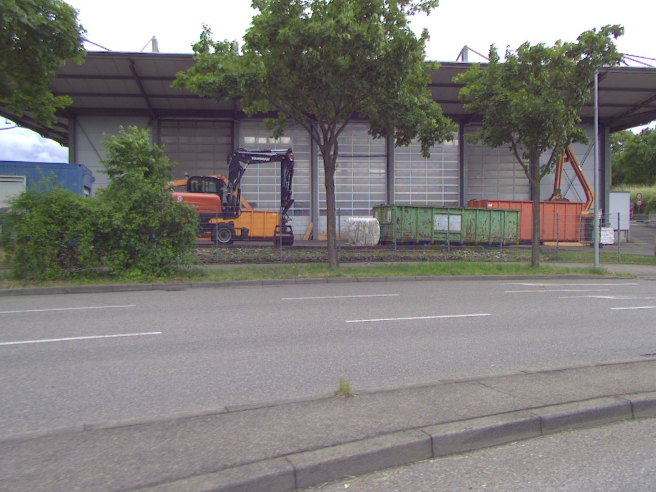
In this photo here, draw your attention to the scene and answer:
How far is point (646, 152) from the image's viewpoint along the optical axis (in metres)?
76.2

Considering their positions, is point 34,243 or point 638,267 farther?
point 638,267

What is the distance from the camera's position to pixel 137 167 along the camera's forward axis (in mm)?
14345

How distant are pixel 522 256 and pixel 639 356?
18.5 meters

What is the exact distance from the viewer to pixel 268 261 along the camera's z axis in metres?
19.1

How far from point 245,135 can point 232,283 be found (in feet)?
67.3

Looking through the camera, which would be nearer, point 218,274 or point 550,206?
point 218,274

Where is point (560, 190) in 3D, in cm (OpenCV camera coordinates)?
(1585, -367, 3606)

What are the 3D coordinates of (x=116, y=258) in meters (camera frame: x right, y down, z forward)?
(-5.71, 0.33, 13.79)

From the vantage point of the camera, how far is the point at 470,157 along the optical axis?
115 feet

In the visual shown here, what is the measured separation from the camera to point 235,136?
32553 mm

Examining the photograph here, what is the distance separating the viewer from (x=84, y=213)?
1334 cm

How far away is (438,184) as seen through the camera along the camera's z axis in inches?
1374

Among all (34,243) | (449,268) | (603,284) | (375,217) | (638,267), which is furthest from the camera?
(375,217)

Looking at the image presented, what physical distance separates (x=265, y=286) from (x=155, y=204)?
4910mm

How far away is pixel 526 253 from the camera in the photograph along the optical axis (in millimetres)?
23769

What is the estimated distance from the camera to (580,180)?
112 feet

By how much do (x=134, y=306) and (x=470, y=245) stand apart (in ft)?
59.0

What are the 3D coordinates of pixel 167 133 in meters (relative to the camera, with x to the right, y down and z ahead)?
(-10.13, -6.81, 32.21)

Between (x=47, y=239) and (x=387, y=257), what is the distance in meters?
13.0

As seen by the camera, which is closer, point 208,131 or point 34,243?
point 34,243

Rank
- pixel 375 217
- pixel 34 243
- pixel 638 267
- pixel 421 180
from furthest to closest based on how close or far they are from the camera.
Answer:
pixel 421 180
pixel 375 217
pixel 638 267
pixel 34 243

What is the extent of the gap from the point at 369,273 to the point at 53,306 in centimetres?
927
